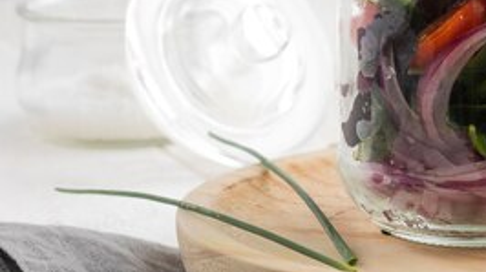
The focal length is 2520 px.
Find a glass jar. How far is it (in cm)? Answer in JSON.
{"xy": [474, 6], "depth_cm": 59.5}
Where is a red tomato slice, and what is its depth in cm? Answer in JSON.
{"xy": [452, 28], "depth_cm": 59.4}
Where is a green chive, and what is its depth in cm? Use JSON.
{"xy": [220, 218], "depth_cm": 62.0}
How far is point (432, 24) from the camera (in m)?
0.598
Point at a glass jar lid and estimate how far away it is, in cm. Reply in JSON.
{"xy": [227, 52], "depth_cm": 77.5}
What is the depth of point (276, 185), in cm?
67.6
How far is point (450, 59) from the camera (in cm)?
59.3
